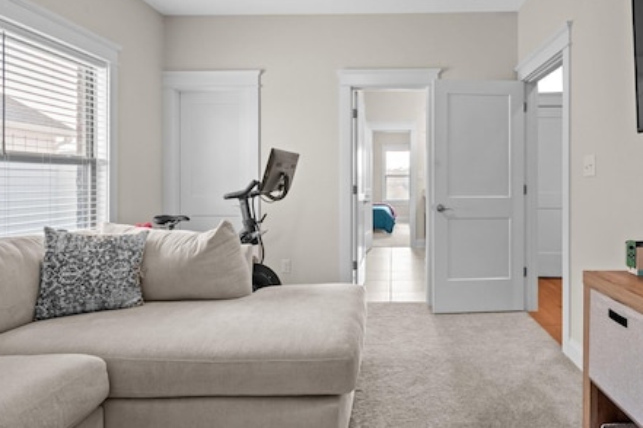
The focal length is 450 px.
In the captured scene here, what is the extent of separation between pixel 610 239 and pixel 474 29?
2398mm

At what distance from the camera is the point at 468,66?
382 centimetres

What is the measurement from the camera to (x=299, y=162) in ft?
13.5

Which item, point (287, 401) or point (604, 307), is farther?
point (287, 401)

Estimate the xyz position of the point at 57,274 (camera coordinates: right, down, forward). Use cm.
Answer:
(-123, 28, 232)

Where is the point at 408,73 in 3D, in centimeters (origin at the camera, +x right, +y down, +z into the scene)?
(79, -127, 388)

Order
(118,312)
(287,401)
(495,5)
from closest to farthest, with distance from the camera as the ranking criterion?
(287,401) < (118,312) < (495,5)

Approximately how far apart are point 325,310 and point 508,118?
255cm

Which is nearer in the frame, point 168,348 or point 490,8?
point 168,348

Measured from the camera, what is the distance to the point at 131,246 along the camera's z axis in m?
2.50

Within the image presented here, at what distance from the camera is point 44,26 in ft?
9.30

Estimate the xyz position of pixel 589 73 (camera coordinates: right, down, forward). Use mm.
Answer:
(1551, -813, 2368)

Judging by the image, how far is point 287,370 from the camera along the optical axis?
1.78 metres

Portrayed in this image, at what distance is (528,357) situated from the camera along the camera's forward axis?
2.80 m

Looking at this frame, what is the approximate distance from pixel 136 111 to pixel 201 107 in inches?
24.2

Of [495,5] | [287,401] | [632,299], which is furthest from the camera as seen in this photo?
[495,5]

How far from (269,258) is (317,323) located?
2.29 metres

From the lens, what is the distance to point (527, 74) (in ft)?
11.4

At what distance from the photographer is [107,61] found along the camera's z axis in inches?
136

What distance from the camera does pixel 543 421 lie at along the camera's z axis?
81.5 inches

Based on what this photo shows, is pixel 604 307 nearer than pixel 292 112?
Yes

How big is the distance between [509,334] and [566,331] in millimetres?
476

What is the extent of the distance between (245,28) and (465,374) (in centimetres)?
340
